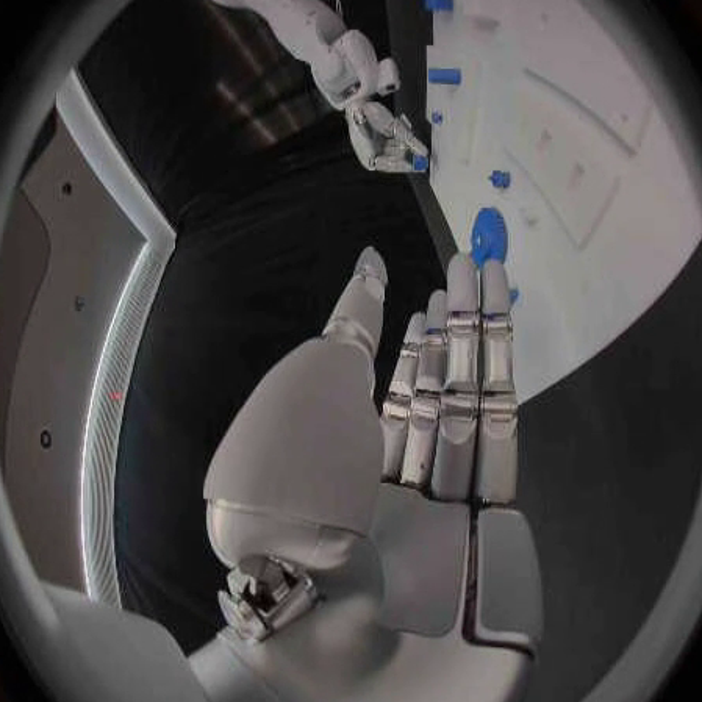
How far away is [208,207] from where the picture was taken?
1.388m

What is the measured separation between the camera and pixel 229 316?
1.213 metres

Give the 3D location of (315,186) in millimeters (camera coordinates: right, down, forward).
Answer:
(-276, -995, 1421)

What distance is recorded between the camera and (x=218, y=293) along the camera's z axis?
1.243 metres

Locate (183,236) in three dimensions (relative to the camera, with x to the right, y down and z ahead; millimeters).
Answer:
(-1390, -767, 1351)

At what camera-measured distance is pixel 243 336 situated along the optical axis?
3.903ft

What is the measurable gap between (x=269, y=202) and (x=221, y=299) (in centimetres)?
68.8

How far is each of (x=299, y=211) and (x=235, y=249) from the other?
50.0cm

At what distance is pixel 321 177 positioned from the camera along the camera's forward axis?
144.3 centimetres

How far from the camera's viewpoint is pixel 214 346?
116.7 centimetres

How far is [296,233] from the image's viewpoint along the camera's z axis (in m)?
1.331

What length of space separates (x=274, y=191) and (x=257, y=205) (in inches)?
6.30

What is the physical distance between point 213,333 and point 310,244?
77.3 centimetres

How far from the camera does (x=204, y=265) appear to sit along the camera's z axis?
1.292 metres
